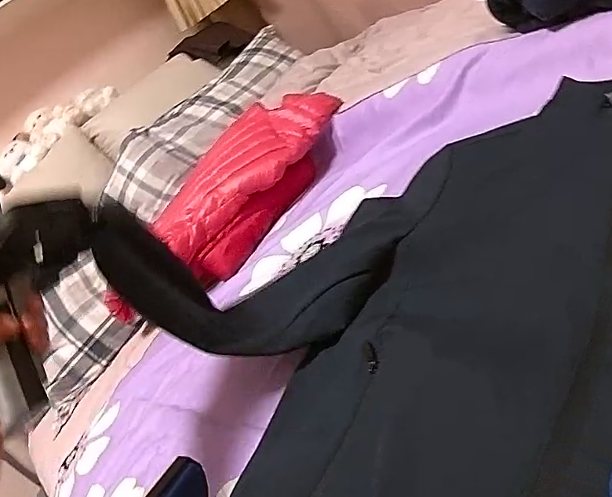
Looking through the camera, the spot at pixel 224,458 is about 40.3 cm away.
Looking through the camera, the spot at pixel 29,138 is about 138.1 cm away.
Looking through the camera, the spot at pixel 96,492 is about 52.5 cm away.
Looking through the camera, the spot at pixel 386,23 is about 141.3 cm away.
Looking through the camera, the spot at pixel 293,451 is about 33.2 cm away.
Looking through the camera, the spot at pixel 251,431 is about 40.7 cm away.
